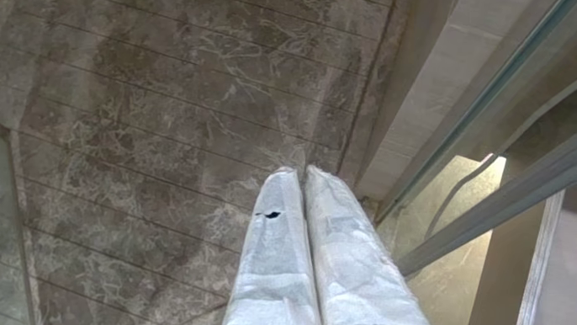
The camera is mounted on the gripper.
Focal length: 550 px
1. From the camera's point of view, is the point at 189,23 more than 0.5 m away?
yep
